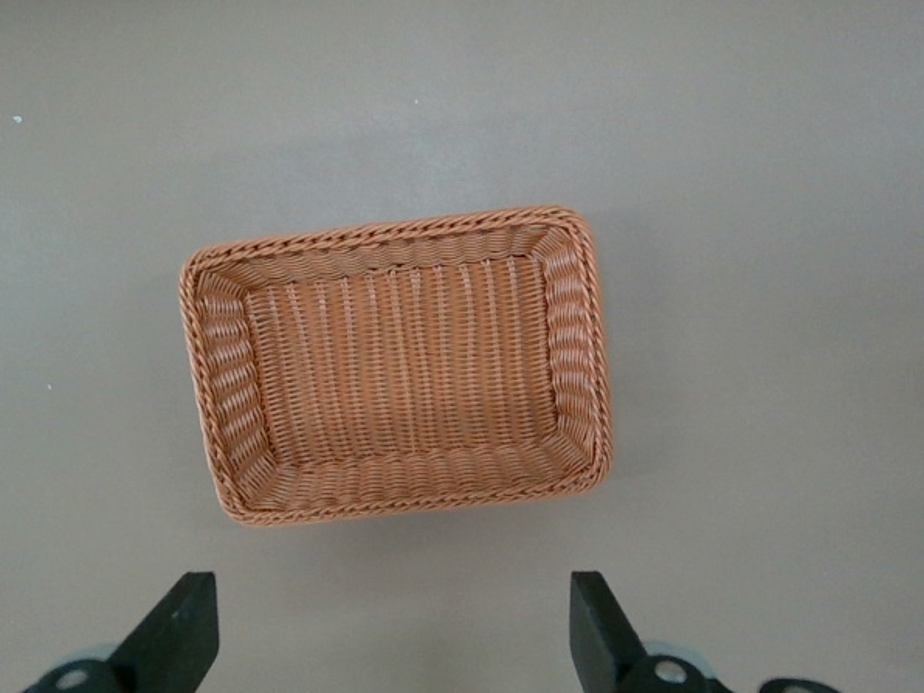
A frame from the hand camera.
- How much must you move, and which ways, to put your fingers on the brown wicker basket located at (x=380, y=230)? (in inches) Use signs: + is right and up and forward.
= [-1.3, 5.4, 13.2]
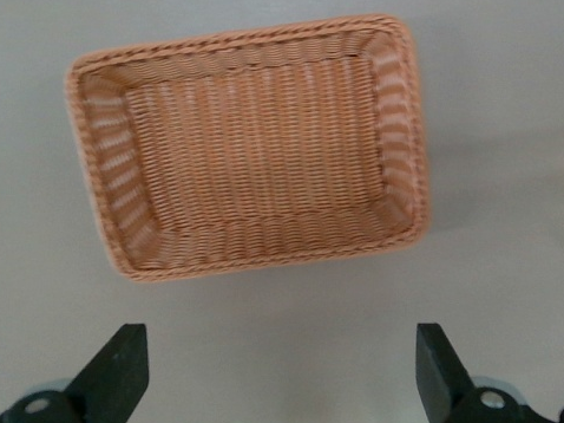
- How much must you move, and which ways, to put your fingers on the basket located at (x=96, y=179)? (in inches) Positive means right and up and forward.
= [-8.2, 0.7, 11.8]
